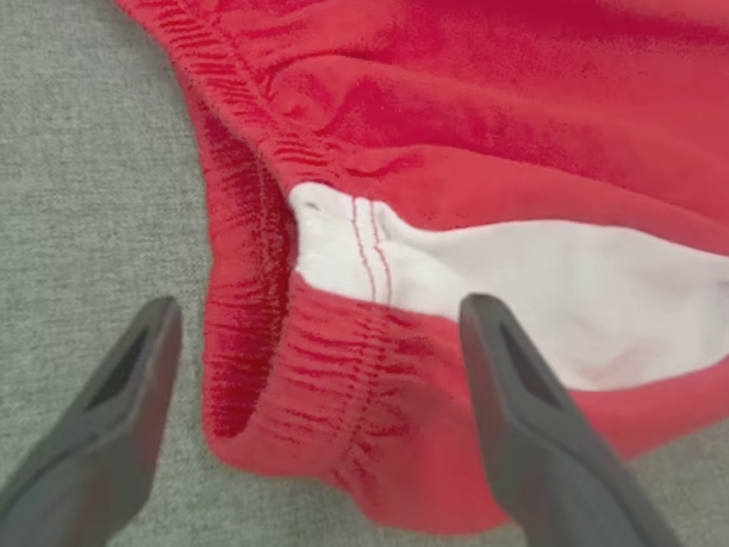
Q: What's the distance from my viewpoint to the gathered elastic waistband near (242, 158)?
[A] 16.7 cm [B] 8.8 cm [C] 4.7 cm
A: A
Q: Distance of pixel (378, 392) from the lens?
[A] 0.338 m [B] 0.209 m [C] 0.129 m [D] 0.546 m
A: C
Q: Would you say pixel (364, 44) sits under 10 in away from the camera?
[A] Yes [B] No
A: A
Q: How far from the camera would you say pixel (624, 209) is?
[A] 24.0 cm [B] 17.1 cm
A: B
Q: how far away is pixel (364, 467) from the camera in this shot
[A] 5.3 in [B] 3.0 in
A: A
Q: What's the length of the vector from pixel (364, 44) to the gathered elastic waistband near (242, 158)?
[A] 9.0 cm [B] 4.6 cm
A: B
